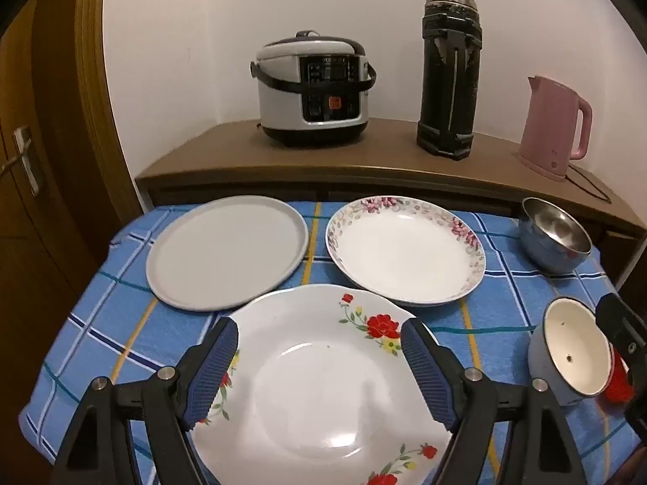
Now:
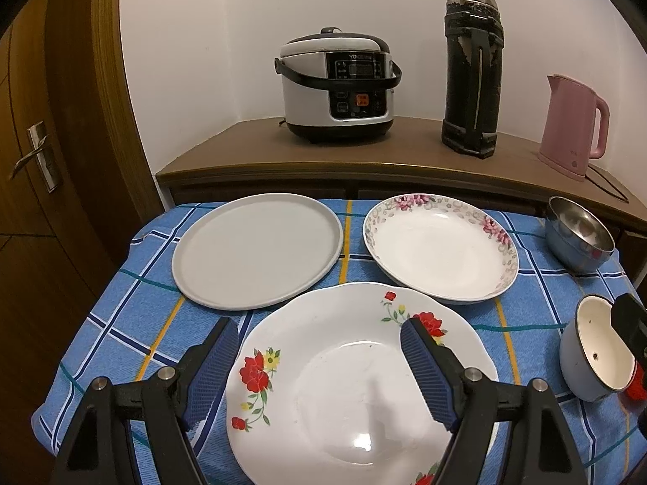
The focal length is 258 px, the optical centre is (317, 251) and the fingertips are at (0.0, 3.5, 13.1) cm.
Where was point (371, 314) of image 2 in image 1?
[329, 315]
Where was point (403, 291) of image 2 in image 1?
[360, 293]
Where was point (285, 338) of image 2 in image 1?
[245, 339]
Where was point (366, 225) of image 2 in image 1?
[329, 228]
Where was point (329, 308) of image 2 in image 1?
[289, 310]
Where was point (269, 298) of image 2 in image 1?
[235, 300]
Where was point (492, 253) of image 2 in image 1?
[460, 255]
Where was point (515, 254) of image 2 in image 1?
[483, 255]
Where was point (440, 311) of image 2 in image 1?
[396, 313]
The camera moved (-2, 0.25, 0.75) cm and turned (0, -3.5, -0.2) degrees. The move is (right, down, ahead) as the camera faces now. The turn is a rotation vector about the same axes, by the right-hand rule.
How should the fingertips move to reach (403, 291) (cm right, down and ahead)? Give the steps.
Match in image 1: (360, 293)
Lens distortion: too large to triangulate
Depth ≈ 19.3 cm
Right of the camera ≈ 6.8 cm
Down from the camera ≈ 3.1 cm
Offset = (right, down, depth) - fingertips = (6.8, 3.1, 19.3) - (0.0, 3.5, 13.1) = (6.8, -0.4, 6.2) cm
Between the fingers? no
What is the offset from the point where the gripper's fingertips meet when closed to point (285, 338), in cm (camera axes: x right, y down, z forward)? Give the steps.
Match in image 1: (245, 339)
Lens distortion: too large to triangulate
Depth ≈ 17.6 cm
Right of the camera ≈ -2.3 cm
Down from the camera ≈ 6.3 cm
Offset = (right, down, depth) - fingertips = (-2.3, 6.3, 17.6) - (0.0, 3.5, 13.1) = (-2.3, 2.8, 4.5) cm
Between the fingers? no
